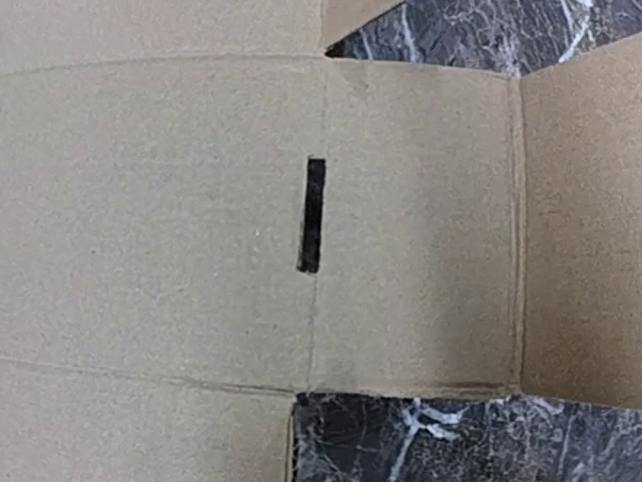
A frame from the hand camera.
### How far is the spot at pixel (607, 121) from the spot at pixel (606, 233) in centimeters?
2.5

### How far off is the spot at pixel (162, 169) from the spot at pixel (436, 420) in centimeters?
15.9

### How far away does the spot at pixel (616, 111) sit from the point where this was shot in centimeters?
9.6

